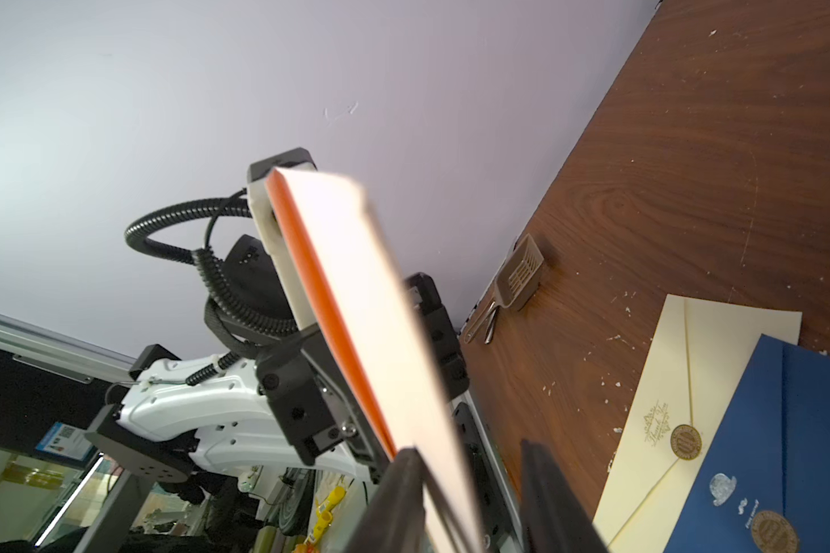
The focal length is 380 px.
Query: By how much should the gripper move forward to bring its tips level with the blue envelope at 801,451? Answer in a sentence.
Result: It's 114 millimetres.
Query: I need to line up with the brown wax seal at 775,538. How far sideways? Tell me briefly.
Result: Maybe 209 millimetres right.
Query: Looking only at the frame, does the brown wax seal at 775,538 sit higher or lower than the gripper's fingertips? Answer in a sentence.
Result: The brown wax seal at 775,538 is lower in the frame.
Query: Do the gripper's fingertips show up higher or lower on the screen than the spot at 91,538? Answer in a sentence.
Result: In the photo, the gripper's fingertips appear higher than the spot at 91,538.
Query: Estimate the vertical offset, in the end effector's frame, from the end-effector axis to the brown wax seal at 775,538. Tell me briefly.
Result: About 183 millimetres down.
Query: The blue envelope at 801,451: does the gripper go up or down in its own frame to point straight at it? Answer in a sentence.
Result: Move down.
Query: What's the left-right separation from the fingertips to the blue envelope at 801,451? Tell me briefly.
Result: 236 millimetres right.
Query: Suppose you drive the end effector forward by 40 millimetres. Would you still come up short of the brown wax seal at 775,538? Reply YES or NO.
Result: YES.
